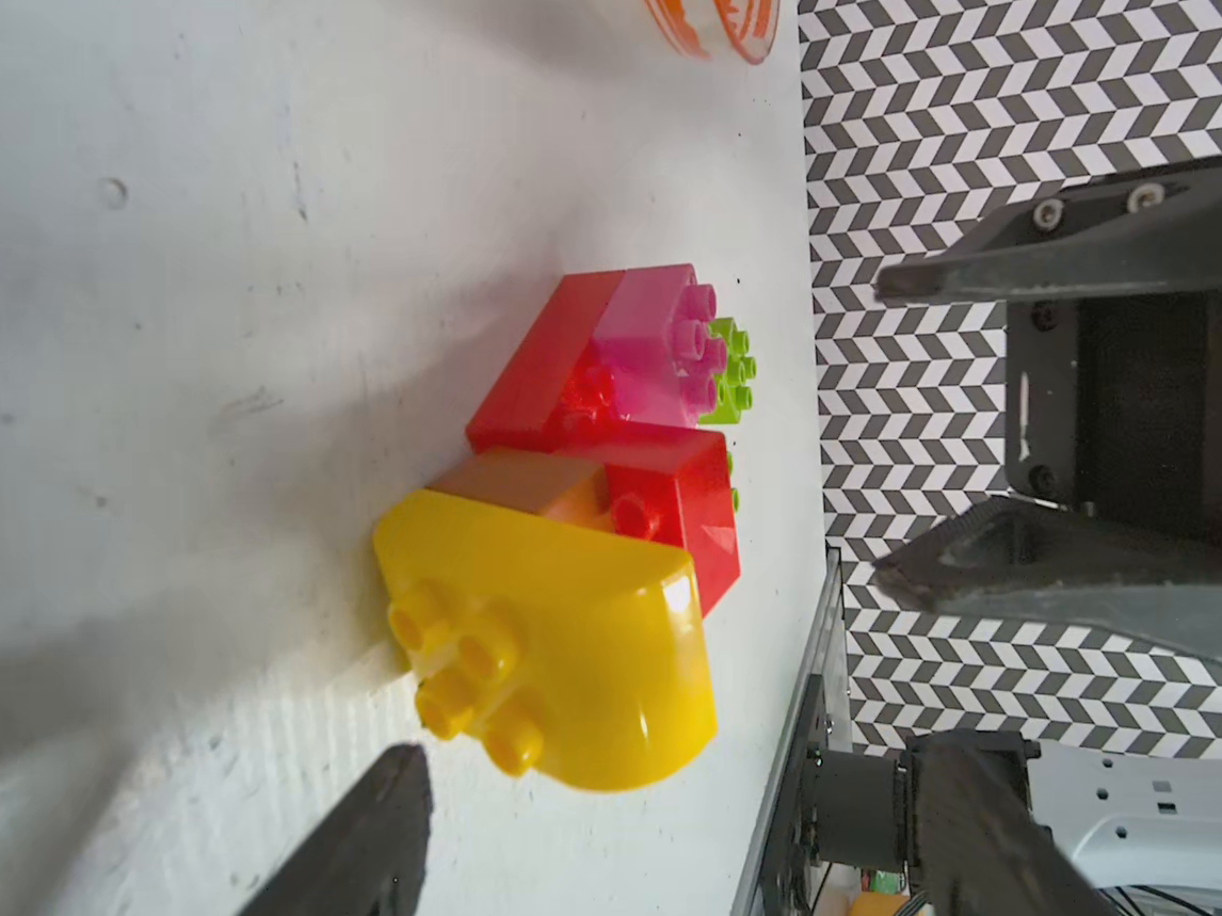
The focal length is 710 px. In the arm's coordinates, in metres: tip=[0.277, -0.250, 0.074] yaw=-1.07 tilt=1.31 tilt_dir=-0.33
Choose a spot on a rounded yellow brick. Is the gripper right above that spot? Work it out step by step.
Rounded yellow brick: pixel (549, 644)
Going straight down, the gripper lands at: (299, 724)
Gap right in the picture ≈ 0.004 m
Gap up in the picture ≈ 0.013 m
Picture right, in the arm's axes = (cos(yaw), sin(yaw)) = (cos(-1.07), sin(-1.07)) = (0.480, -0.877)
Picture up, in the arm's axes = (-sin(yaw), cos(yaw)) = (0.877, 0.480)
Move = gap right × picture right + gap up × picture up = 0.004 × (0.480, -0.877) + 0.013 × (0.877, 0.480) = (0.013, 0.003) m
Target = tip + move = (0.277, -0.250) + (0.013, 0.003) = (0.290, -0.247) m
Length of the move = √(0.013² + 0.003²) = 0.013 m
Lined up (within 0.02 m)? 0.013 < 0.02, so yes
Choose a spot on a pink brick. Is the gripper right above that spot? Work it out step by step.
Pink brick: pixel (659, 344)
Going straight down, the gripper lands at: (299, 724)
Gap right in the picture ≈ 0.060 m
Gap up in the picture ≈ 0.070 m
Picture right, in the arm's axes = (cos(yaw), sin(yaw)) = (cos(-1.07), sin(-1.07)) = (0.480, -0.877)
Picture up, in the arm's axes = (-sin(yaw), cos(yaw)) = (0.877, 0.480)
Move = gap right × picture right + gap up × picture up = 0.060 × (0.480, -0.877) + 0.070 × (0.877, 0.480) = (0.090, -0.019) m
Target = tip + move = (0.277, -0.250) + (0.090, -0.019) = (0.367, -0.269) m
Length of the move = √(0.090² + (-0.019)²) = 0.092 m
Lined up (within 0.02 m)? 0.092 ≥ 0.02, so no
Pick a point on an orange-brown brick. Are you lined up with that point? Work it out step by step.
Orange-brown brick: pixel (526, 487)
Going straight down, the gripper lands at: (299, 724)
Gap right in the picture ≈ 0.024 m
Gap up in the picture ≈ 0.036 m
Picture right, in the arm's axes = (cos(yaw), sin(yaw)) = (cos(-1.07), sin(-1.07)) = (0.480, -0.877)
Picture up, in the arm's axes = (-sin(yaw), cos(yaw)) = (0.877, 0.480)
Move = gap right × picture right + gap up × picture up = 0.024 × (0.480, -0.877) + 0.036 × (0.877, 0.480) = (0.043, -0.004) m
Target = tip + move = (0.277, -0.250) + (0.043, -0.004) = (0.320, -0.254) m
Length of the move = √(0.043² + (-0.004)²) = 0.043 m
Lined up (within 0.02 m)? 0.043 ≥ 0.02, so no
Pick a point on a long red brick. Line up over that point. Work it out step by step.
Long red brick: pixel (540, 364)
Going straight down, the gripper lands at: (299, 724)
Gap right in the picture ≈ 0.052 m
Gap up in the picture ≈ 0.066 m
Picture right, in the arm's axes = (cos(yaw), sin(yaw)) = (cos(-1.07), sin(-1.07)) = (0.480, -0.877)
Picture up, in the arm's axes = (-sin(yaw), cos(yaw)) = (0.877, 0.480)
Move = gap right × picture right + gap up × picture up = 0.052 × (0.480, -0.877) + 0.066 × (0.877, 0.480) = (0.083, -0.014) m
Target = tip + move = (0.277, -0.250) + (0.083, -0.014) = (0.360, -0.264) m
Length of the move = √(0.083² + (-0.014)²) = 0.084 m
Lined up already (within 0.02 m)? 0.084 ≥ 0.02, so no
